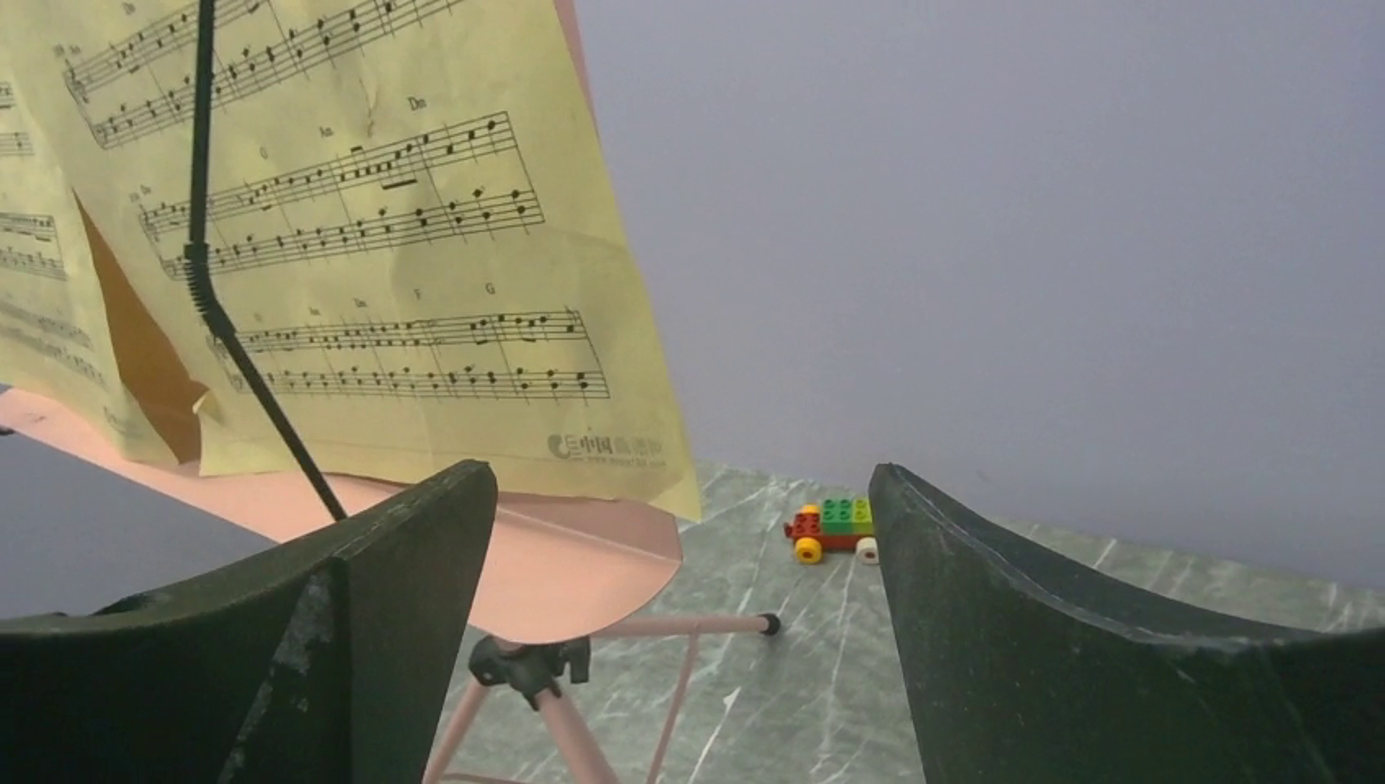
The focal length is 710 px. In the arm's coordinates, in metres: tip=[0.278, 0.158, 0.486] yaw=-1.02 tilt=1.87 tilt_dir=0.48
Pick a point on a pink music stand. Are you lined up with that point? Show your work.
Pink music stand: at (583, 559)
Spot straight below the gripper: (686, 503)
Gap right in the image ≈ -0.036 m
Gap up in the image ≈ 0.018 m (as if seen from straight overhead; perspective puts the point's pixel below the landing spot)
Image right, in the arm's axes = (cos(yaw), sin(yaw)) = (cos(-1.02), sin(-1.02)) = (0.523, -0.852)
Image up, in the arm's axes = (-sin(yaw), cos(yaw)) = (0.852, 0.523)
Move = gap right · image right + gap up · image up = -0.036 · (0.523, -0.852) + 0.018 · (0.852, 0.523) = (-0.003, 0.040) m
New position = tip + move = (0.278, 0.158) + (-0.003, 0.040) = (0.275, 0.198) m
Length of the move = √((-0.003)² + 0.040²) = 0.040 m
Lined up (within 0.02 m)? 0.040 ≥ 0.02, so no
